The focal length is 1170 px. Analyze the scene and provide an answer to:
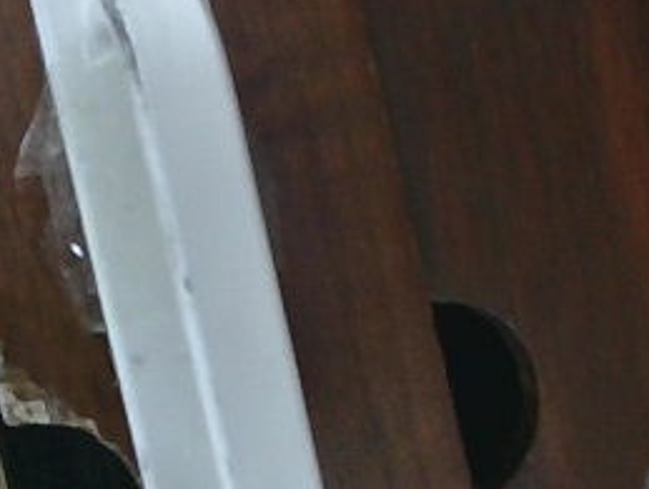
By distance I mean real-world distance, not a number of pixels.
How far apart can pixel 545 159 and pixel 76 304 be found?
0.092 meters

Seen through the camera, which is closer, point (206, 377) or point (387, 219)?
point (206, 377)

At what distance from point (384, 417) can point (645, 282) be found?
0.059 m

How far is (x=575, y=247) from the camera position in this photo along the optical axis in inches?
9.03

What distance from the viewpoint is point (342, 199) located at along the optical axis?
0.689 feet

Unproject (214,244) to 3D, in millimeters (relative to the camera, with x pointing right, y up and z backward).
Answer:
(-16, 0, -166)

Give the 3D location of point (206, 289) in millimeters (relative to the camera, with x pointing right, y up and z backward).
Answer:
(-17, -6, -166)

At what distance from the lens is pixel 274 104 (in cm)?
20.5

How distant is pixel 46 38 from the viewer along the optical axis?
7.39 inches

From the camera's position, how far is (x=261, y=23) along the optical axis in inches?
8.02

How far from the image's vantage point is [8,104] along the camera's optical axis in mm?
192

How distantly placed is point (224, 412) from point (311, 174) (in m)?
0.055

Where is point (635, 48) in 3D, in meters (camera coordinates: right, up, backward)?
(0.059, 0.038, -0.231)

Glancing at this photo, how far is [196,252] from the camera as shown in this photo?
0.166m

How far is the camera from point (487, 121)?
223 mm

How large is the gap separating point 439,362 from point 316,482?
0.168ft

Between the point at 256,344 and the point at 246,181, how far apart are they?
0.023 m

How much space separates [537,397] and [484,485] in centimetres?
1.9

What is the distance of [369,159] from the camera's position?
0.212 meters
